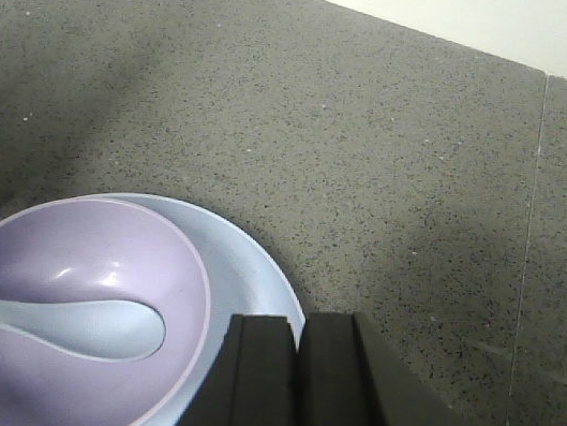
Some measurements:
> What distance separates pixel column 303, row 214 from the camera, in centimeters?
38.5
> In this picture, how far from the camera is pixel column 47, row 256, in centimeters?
30.7
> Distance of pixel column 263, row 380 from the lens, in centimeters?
8.8
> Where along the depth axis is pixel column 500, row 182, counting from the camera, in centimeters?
42.2
